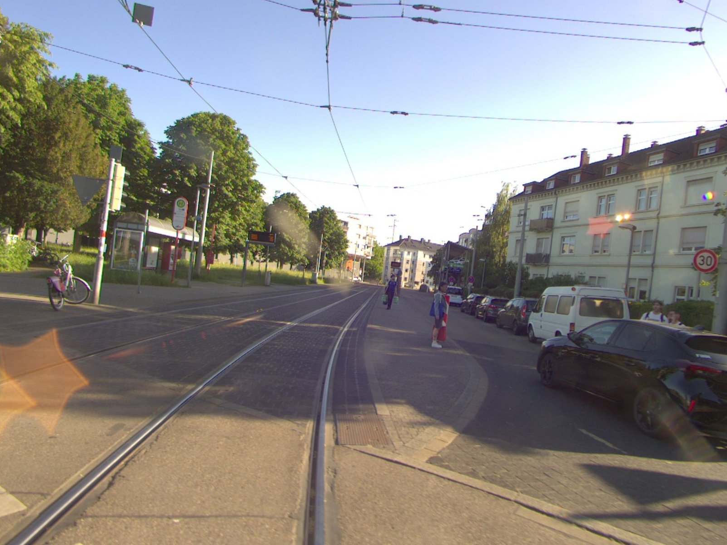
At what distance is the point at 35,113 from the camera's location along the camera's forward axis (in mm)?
23417

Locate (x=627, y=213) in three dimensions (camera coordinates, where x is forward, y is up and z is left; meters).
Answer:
(38.14, 5.04, -23.22)

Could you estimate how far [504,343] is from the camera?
15537 millimetres

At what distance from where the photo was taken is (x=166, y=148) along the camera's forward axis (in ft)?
120

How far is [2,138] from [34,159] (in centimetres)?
326

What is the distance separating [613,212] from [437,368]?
1504 inches

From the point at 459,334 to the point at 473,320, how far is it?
396 inches

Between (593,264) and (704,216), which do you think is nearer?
(704,216)

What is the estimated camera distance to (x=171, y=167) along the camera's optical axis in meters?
36.0

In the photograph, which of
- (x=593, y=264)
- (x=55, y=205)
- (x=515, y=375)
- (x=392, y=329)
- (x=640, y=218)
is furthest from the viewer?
(x=593, y=264)

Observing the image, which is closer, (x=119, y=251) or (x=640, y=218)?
(x=119, y=251)

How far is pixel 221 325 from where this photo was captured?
36.7 ft

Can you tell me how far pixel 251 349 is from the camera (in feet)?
27.9

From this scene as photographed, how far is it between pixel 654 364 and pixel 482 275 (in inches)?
1797

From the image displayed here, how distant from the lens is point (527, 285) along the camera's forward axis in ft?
98.9

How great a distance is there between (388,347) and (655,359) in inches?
230

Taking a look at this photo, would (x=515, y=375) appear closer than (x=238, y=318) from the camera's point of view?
Yes

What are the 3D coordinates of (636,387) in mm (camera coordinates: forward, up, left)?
(5725, -1482, -3658)

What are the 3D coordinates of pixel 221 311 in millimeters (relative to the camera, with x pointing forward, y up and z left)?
(14168, -1176, 4376)

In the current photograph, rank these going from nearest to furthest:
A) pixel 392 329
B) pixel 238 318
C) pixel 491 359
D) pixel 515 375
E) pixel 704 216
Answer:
pixel 515 375, pixel 491 359, pixel 238 318, pixel 392 329, pixel 704 216

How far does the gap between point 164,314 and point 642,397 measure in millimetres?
10796

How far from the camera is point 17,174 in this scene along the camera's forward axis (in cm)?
2381

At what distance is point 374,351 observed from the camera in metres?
9.54
